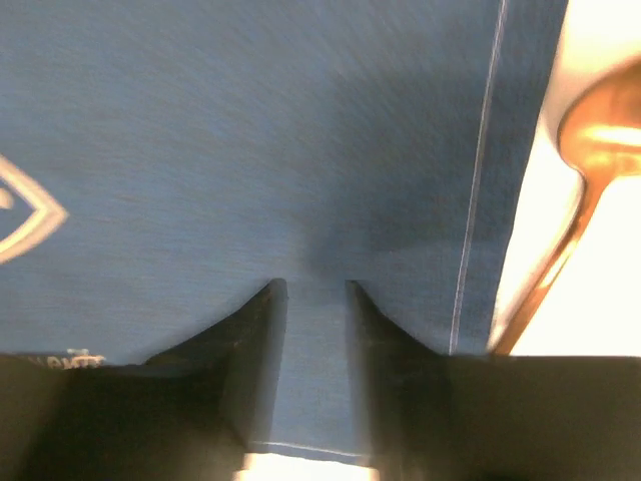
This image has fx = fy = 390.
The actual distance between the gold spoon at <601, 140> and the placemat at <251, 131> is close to 11.8 cm.
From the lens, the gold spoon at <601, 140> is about 12.4 cm away.
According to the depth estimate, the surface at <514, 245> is 15.7 cm from the camera.
